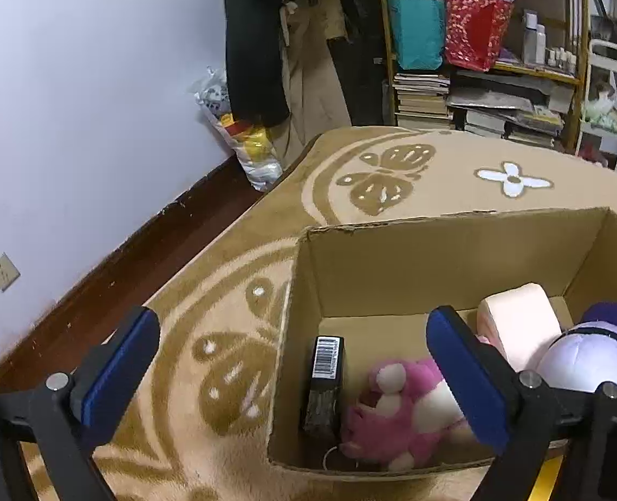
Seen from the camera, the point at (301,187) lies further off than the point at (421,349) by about 229 mm.
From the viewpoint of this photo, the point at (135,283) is 1036 mm away.
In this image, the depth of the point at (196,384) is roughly 270 mm.
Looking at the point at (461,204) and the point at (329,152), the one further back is the point at (329,152).
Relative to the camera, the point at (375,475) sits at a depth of 109 mm.
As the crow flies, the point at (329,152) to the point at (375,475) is 514 mm.
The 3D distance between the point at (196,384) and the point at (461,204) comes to 351 mm.
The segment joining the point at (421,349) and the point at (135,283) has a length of 1039 mm.
